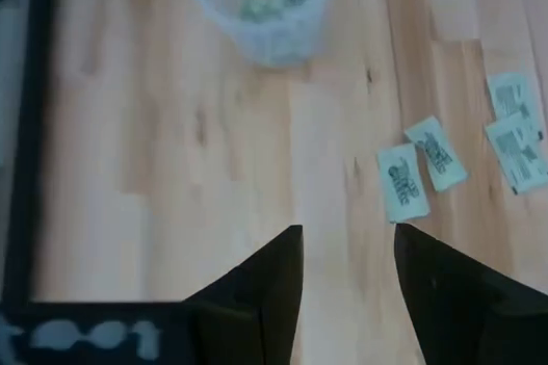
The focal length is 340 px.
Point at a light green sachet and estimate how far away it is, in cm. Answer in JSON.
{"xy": [426, 134], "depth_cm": 28.5}
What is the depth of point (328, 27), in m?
0.311
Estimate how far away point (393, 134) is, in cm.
29.1
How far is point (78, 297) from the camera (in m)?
0.286
